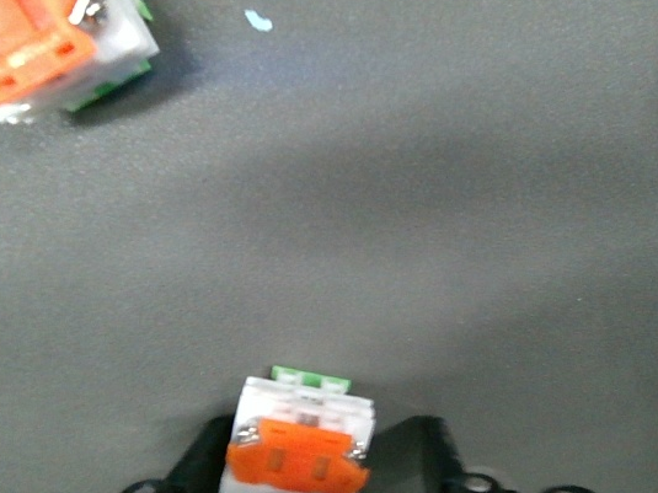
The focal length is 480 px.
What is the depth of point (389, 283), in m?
0.139
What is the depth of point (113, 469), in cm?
15.4
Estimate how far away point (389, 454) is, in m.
0.158
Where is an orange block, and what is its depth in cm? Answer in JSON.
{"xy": [297, 457], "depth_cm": 12.3}
